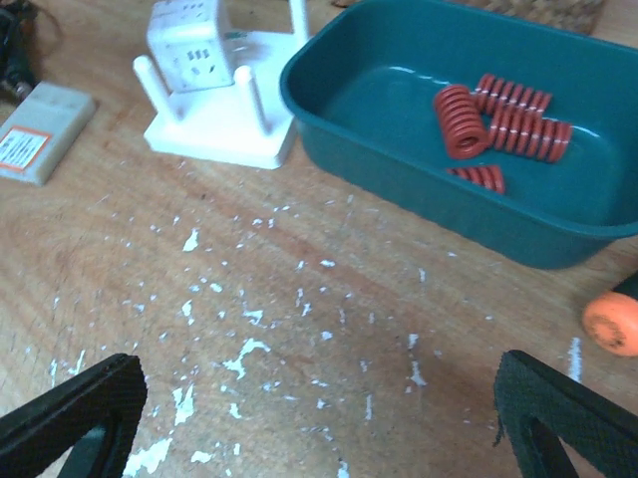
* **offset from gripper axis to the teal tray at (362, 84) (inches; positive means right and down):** (+1.4, -1.5)
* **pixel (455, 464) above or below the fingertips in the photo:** below
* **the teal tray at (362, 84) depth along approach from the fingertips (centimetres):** 30.0
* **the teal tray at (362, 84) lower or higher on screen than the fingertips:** higher
